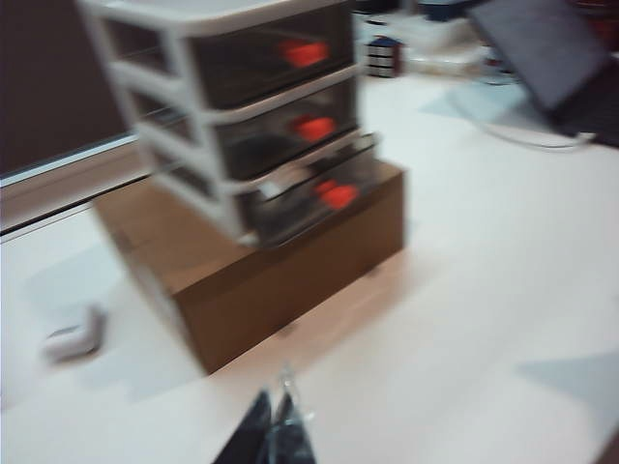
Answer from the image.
Q1. What distance is the spot at x=282, y=87 from the camera at?
A. 11.2 centimeters B. 17.6 centimeters C. 43.6 centimeters D. 27.7 centimeters
A1. D

Q2. camera to the spot at x=196, y=354 distance pls
A. 17.7 centimeters B. 9.8 centimeters C. 32.2 centimeters
A2. C

Q3. Along the viewing direction, how far away is the spot at x=237, y=243?
A. 22.0 centimeters B. 15.0 centimeters C. 32.3 centimeters
A3. C

Q4. how about the spot at x=464, y=86, is it farther than 100 centimeters from the camera
A. No B. Yes
A4. A

Q5. How far away from the viewer does the spot at x=29, y=26 sit?
A. 11.6 centimeters B. 54.4 centimeters C. 25.1 centimeters
A5. B

Q6. What is the distance between the camera and the spot at x=150, y=200?
A. 53.7 centimeters B. 37.6 centimeters
A6. B

